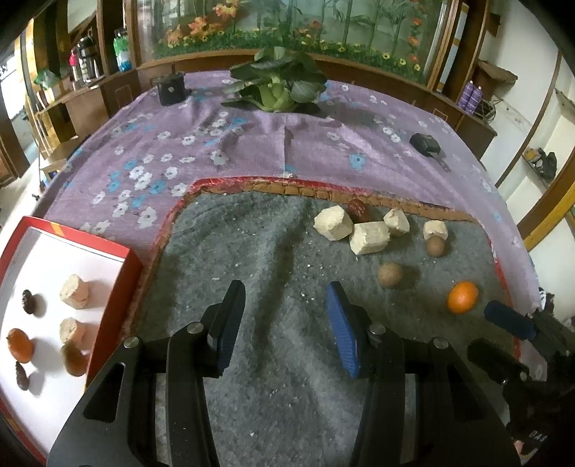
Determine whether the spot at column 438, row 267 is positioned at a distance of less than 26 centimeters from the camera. Yep
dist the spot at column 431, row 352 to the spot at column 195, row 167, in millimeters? About 268 millimeters, straight-line.
